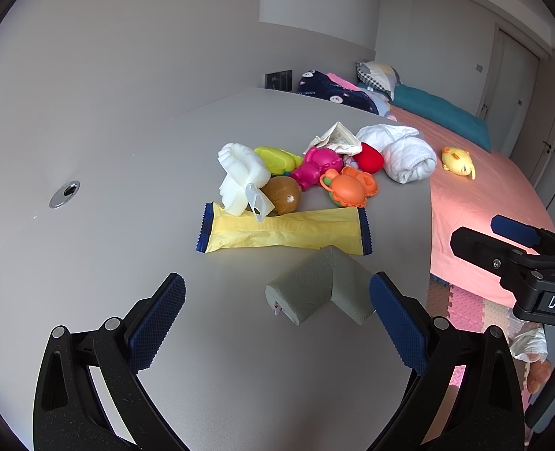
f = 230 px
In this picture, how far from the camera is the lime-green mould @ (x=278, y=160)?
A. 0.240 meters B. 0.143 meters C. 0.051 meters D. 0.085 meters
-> A
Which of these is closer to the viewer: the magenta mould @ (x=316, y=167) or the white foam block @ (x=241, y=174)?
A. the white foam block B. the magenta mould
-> A
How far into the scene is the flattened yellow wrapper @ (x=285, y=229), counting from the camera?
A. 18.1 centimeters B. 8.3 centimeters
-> A
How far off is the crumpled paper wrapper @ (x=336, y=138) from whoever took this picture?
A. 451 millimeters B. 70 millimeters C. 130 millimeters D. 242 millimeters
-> D
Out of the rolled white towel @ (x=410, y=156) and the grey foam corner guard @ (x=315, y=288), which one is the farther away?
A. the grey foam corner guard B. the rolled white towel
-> B
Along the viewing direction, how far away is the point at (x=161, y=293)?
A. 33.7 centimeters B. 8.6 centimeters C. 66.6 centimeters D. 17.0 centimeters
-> B
